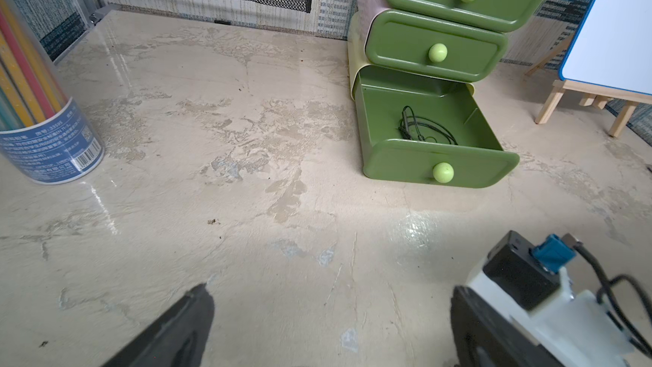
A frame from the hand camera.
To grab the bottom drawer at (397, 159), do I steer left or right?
right
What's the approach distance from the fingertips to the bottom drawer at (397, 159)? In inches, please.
8.2 in
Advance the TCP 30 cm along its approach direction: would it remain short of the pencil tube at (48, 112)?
nope
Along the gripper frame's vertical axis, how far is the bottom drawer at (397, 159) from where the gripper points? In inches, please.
down by 2.1 in
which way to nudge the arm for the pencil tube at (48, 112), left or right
left
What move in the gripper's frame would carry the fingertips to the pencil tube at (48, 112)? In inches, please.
left by 9.7 in, up by 0.8 in, forward by 5.8 in
